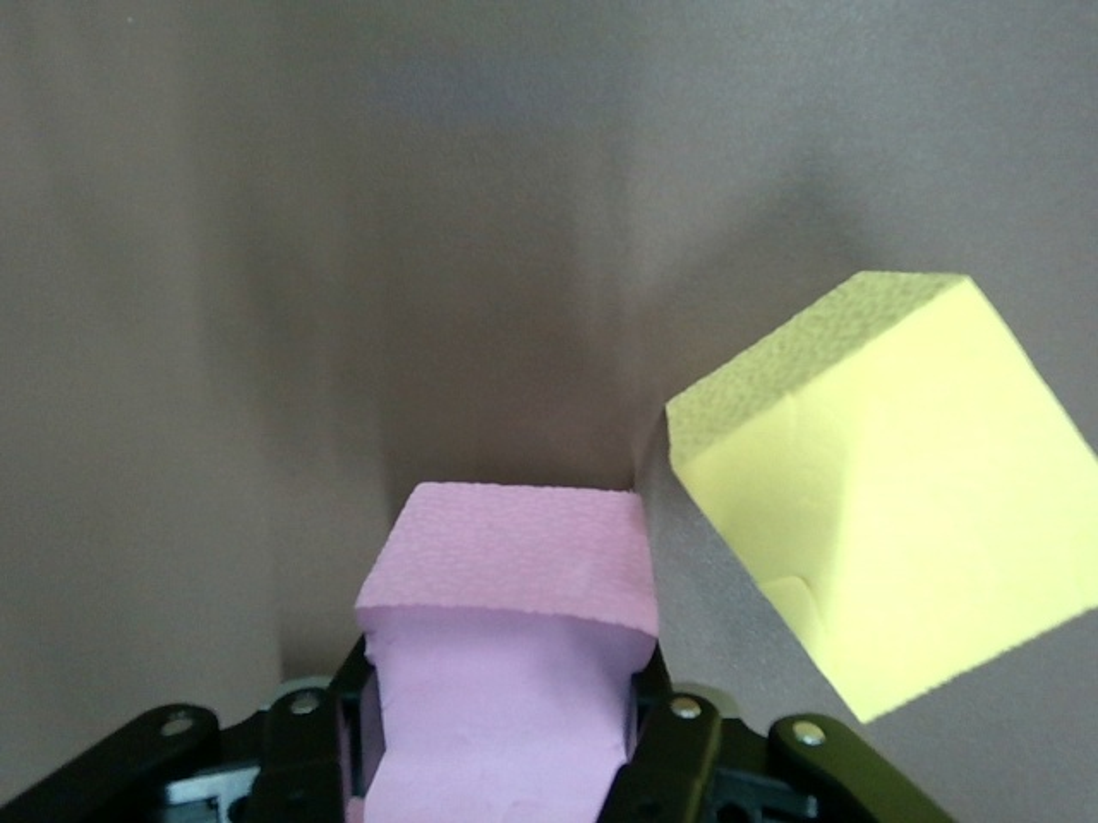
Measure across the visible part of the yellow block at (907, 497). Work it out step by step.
Actual span ≈ 8.0 cm
Endpoints: (789, 322), (1009, 648)
Span in pixels = √((1009 - 789)² + (648 - 322)²) = 393 px
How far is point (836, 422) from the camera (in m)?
0.117
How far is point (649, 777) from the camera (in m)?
0.090
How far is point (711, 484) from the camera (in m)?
0.122
